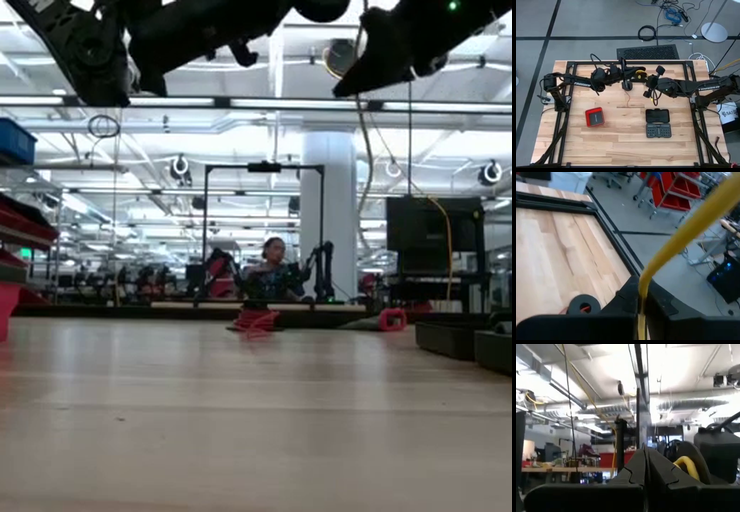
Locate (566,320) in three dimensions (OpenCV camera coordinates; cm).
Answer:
(-1.4, 1.5, 3.5)

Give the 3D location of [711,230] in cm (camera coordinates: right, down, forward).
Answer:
(227.1, -69.4, 414.0)

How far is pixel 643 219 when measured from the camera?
280.8 centimetres

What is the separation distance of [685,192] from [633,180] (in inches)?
68.44

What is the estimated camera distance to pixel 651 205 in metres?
3.21

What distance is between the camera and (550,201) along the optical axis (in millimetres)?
562

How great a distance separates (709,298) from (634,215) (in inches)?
70.68

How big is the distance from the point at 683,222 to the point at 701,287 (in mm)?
2061

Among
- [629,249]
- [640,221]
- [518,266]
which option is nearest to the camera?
[518,266]

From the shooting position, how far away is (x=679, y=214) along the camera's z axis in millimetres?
3787

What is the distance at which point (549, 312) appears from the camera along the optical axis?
0.31 m

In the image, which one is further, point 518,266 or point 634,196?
point 634,196

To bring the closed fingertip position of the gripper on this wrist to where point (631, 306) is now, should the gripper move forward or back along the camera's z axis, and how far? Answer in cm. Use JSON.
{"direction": "back", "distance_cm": 4.6}

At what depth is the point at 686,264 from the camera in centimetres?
231.9

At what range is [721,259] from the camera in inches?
116.71

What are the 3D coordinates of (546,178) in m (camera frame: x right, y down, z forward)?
(-0.106, -0.100, 0.194)

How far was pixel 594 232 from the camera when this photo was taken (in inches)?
22.50

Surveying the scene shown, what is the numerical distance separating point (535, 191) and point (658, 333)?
2.244ft

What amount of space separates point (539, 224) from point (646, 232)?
2117mm

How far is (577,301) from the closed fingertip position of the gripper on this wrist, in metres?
0.25

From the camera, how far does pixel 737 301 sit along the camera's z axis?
213.9 cm

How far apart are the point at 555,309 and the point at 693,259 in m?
2.54

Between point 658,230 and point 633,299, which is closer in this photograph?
point 633,299

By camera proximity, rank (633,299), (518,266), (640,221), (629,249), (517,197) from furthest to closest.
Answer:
(640,221) → (629,249) → (517,197) → (518,266) → (633,299)

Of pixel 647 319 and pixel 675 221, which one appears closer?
pixel 647 319

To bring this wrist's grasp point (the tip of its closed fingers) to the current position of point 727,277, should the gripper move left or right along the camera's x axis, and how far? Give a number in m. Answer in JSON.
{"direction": "right", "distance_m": 1.362}

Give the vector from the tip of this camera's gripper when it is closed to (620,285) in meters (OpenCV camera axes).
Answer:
(-0.032, 0.068, 0.335)
